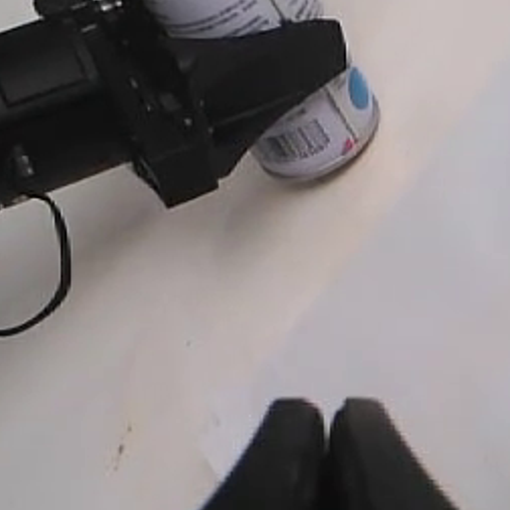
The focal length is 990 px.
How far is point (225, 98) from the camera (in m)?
0.38
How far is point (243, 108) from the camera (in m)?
0.39
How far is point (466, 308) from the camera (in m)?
0.38
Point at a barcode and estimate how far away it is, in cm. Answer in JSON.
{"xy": [306, 142], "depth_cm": 43.4}
